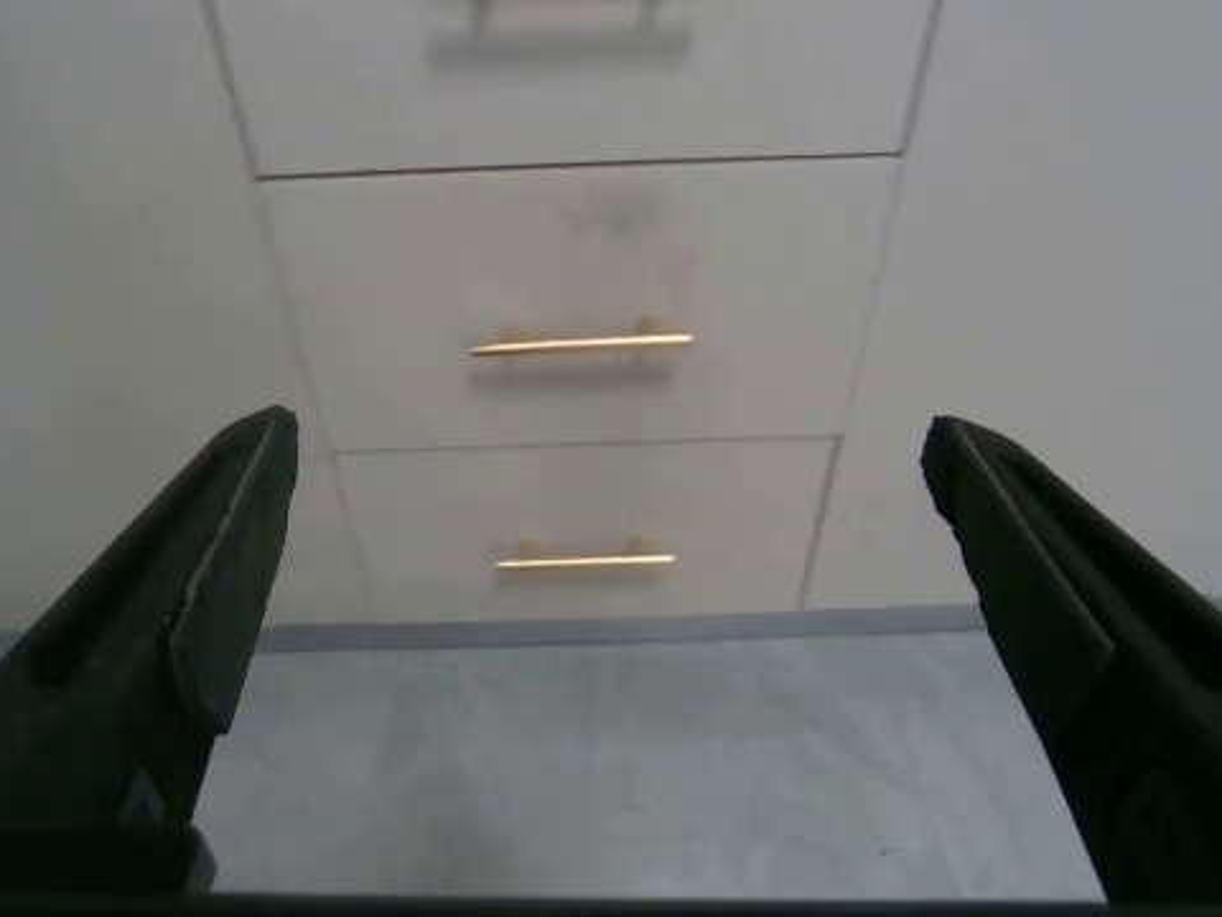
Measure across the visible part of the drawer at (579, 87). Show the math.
Actual size ≈ 40.8 cm
Opposite edges: (238, 87), (910, 87)
Size in the image = 910 − 238 = 672 px
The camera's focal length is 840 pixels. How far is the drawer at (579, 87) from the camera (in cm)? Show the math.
Depth = focal length × actual size / size in the image = 840 × 40.8 / 672 = 51.0 cm
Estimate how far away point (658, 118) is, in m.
0.518
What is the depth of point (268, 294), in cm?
59.2
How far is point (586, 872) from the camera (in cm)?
70.9
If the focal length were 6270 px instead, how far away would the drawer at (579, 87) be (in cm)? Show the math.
Depth = focal length × actual size / size in the image = 6270 × 40.8 / 672 = 380.7 cm
